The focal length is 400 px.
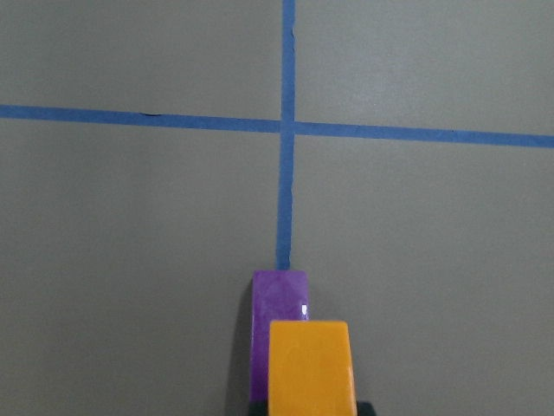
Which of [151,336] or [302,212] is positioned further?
[302,212]

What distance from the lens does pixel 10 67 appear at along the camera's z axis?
11.31 inches

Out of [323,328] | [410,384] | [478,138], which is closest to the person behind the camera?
[323,328]

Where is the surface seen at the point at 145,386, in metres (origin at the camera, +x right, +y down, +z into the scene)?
(-0.076, 0.104, 0.231)

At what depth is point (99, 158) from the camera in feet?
0.887

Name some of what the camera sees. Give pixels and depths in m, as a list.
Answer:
- purple brick (279,305): 0.228 m
- orange trapezoid (312,366): 0.157 m

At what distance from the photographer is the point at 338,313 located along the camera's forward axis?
249 millimetres

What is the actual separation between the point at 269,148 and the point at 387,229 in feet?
0.319

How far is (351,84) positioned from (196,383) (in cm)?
22.8

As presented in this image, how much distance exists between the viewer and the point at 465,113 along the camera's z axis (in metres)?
0.296

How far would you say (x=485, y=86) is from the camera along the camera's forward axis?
30.4cm

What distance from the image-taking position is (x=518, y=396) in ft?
0.788

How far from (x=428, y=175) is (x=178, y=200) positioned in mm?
172

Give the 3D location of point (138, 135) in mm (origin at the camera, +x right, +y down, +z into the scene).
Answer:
(-97, -49, 277)

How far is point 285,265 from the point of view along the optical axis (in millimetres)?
256

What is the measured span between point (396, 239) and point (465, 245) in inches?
1.84

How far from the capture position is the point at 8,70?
0.940 ft

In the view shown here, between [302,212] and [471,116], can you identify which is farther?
[471,116]
